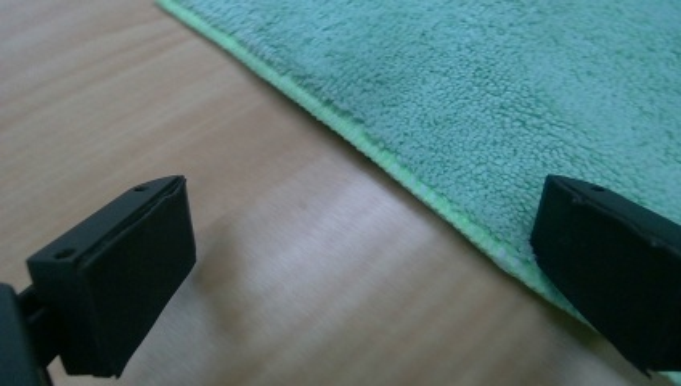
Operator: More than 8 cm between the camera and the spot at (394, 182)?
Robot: yep
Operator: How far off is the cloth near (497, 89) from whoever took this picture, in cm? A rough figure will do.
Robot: roughly 12 cm
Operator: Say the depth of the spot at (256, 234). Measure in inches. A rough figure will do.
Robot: roughly 4 in
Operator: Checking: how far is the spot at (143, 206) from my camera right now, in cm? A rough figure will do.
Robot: roughly 7 cm
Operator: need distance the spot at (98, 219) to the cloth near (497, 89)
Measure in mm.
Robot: roughly 119 mm
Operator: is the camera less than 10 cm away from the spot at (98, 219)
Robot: yep
